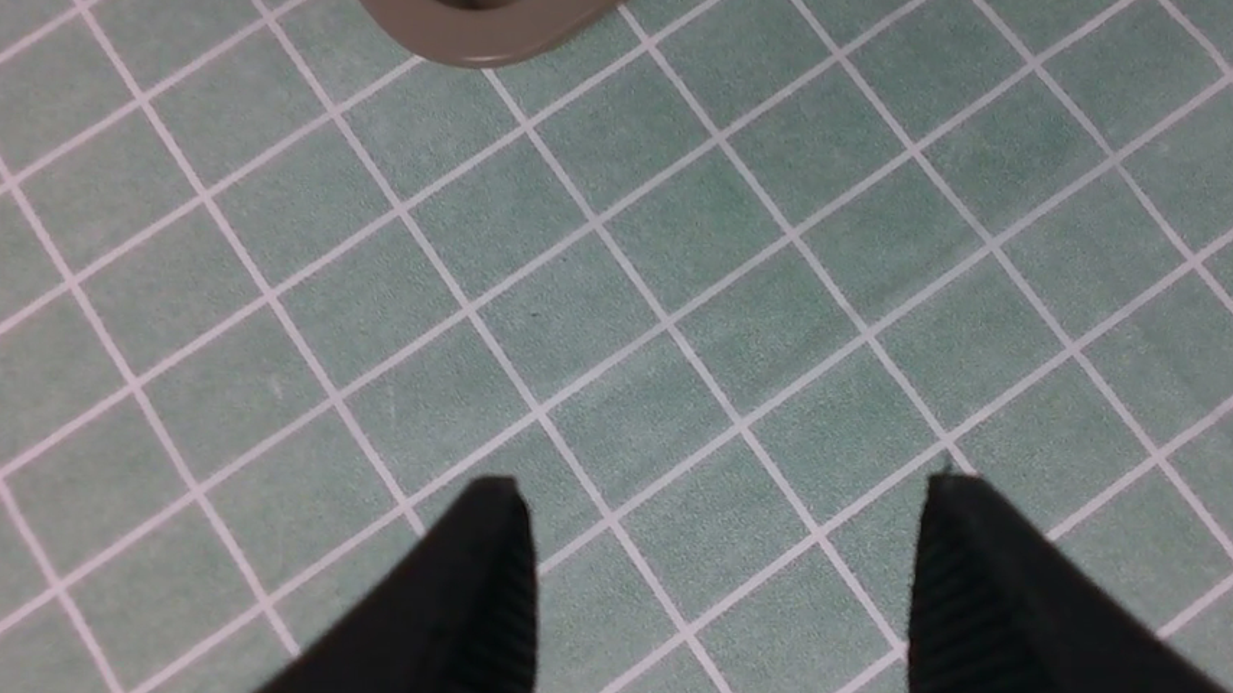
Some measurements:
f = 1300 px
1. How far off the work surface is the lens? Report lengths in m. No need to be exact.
It's 0.39 metres up.
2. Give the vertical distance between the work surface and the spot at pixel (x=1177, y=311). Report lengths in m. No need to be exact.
Its height is 0.00 metres.
